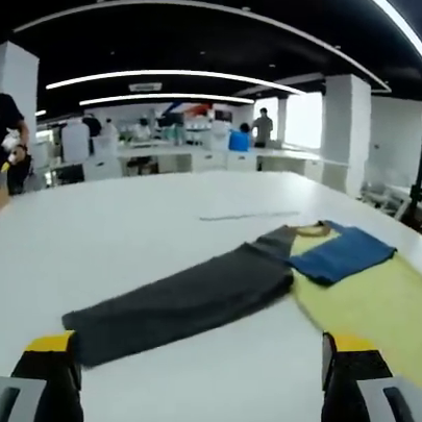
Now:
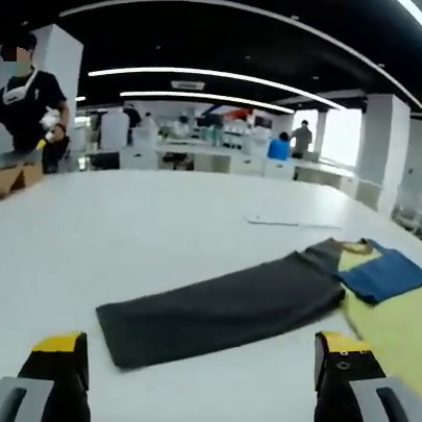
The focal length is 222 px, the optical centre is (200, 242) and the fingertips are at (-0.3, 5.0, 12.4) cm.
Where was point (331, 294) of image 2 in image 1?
[278, 280]
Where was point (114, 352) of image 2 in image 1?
[84, 353]
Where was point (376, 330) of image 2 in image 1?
[330, 310]
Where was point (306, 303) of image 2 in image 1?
[255, 291]
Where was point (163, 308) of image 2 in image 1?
[121, 310]
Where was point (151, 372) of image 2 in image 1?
[117, 366]
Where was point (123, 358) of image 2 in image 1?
[93, 357]
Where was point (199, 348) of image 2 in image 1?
[156, 341]
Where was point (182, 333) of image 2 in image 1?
[140, 330]
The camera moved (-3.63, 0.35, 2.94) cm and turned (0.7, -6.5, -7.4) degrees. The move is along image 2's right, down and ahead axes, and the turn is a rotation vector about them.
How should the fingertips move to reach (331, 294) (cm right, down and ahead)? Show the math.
In image 1: (278, 280)
Lens distortion: too large to triangulate
Depth by eye ≈ 25.9 cm
Right of the camera ≈ 18.0 cm
Down from the camera ≈ 7.1 cm
Offset = (right, down, depth) - fingertips = (18.0, 7.1, 25.9) - (-0.3, 5.0, 12.4) = (18.3, 2.1, 13.5) cm
Is that point where the fingertips would close? no
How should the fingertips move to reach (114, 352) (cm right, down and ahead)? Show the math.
In image 1: (84, 353)
Lens distortion: too large to triangulate
Depth by eye ≈ 17.4 cm
Right of the camera ≈ -7.9 cm
Down from the camera ≈ 10.2 cm
Offset = (right, down, depth) - fingertips = (-7.9, 10.2, 17.4) - (-0.3, 5.0, 12.4) = (-7.6, 5.2, 5.0) cm
Is that point where the fingertips would close? no
